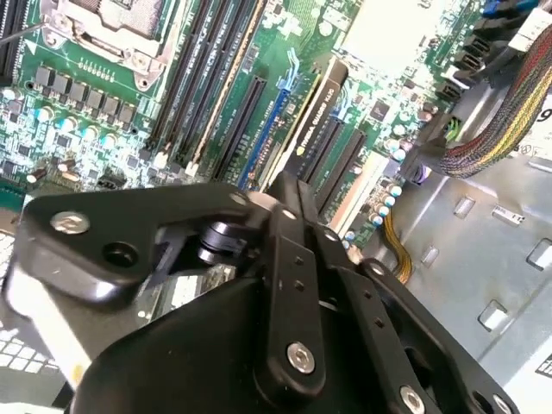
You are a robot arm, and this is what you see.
Q1. What's the z-distance of the spot at (134, 163) from the camera?
A1. Looks like 238mm.

Q2. Are the camera and the spot at (485, 69) separated by more than 370mm? (yes/no)
A2. No

Q3. If you stretched a string from the spot at (485, 69) straight to the spot at (474, 286), how long would it be?
A3. Best guess: 133mm.

Q4. Can you tell how far the spot at (142, 153) is from the camera?
A4. Around 223mm.

Q5. How far away does the spot at (544, 217) sit from the point where this was shot?
A5. The spot at (544, 217) sits about 166mm away.

Q6. How long would a straight line from the spot at (260, 358) to the spot at (134, 163) be?
A6. About 208mm apart.

Q7. How far does the camera sit from the spot at (486, 84)?
A7. The camera is 228mm from the spot at (486, 84).

Q8. What is the direct line distance between the spot at (142, 153) and the spot at (486, 84)?
A8. 234mm

